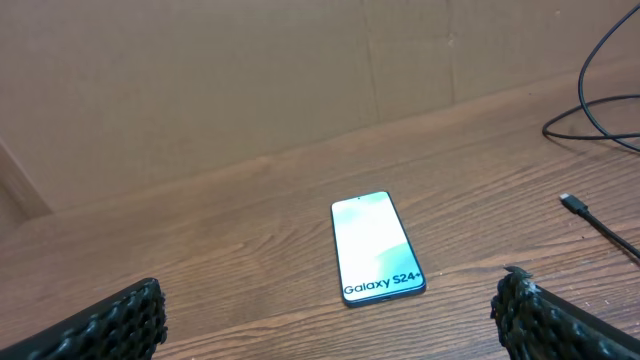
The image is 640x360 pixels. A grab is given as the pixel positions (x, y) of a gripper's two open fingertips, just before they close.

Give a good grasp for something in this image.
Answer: [[330, 250], [411, 232]]

